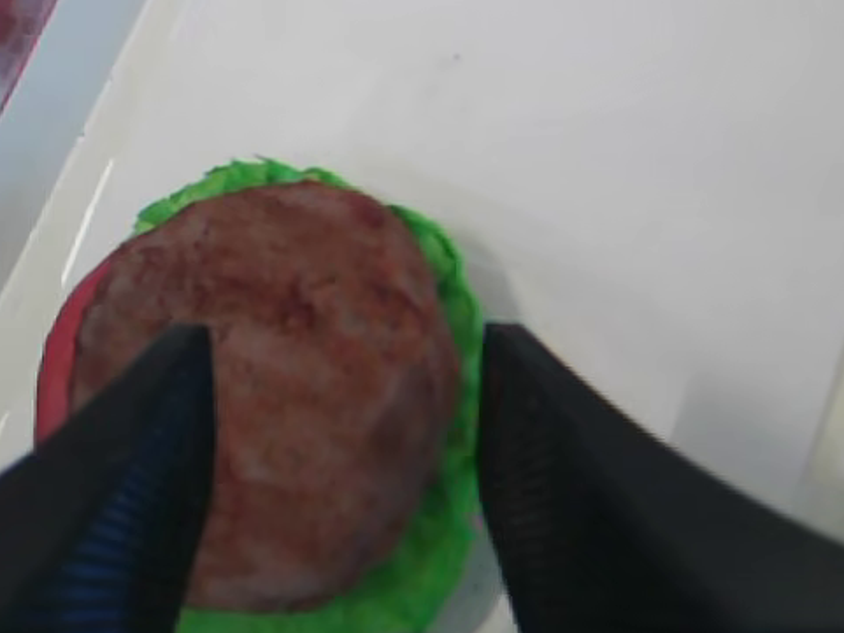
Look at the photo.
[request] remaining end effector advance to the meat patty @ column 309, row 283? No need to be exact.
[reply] 0.04 m
